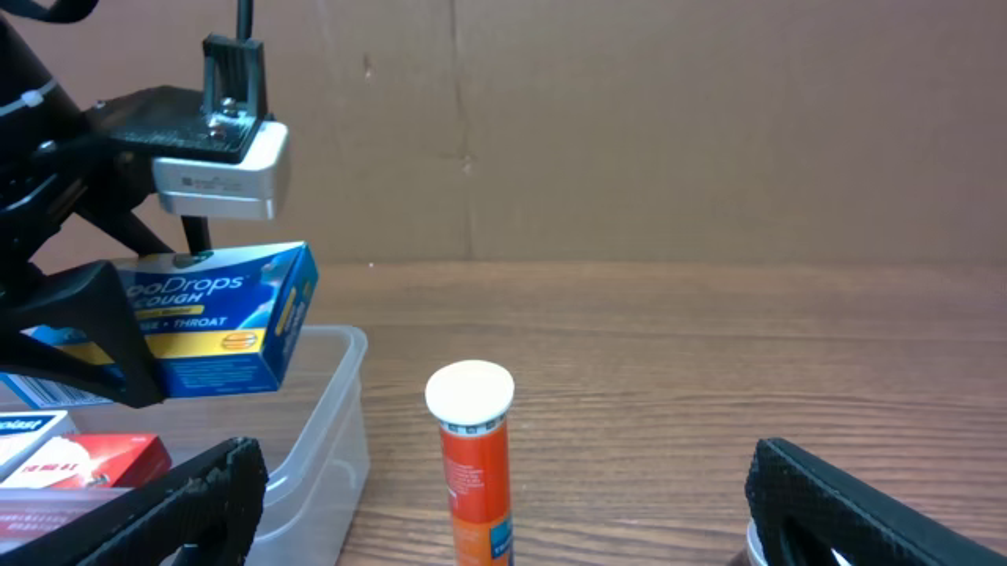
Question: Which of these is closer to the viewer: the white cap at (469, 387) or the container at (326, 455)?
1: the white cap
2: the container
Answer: 1

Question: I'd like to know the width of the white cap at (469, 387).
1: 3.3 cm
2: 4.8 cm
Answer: 1

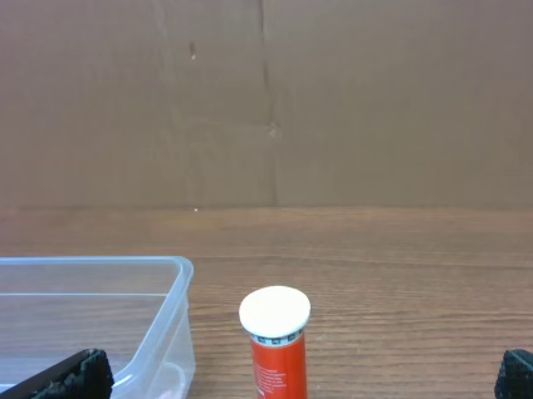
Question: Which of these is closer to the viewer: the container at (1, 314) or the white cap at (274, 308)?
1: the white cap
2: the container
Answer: 1

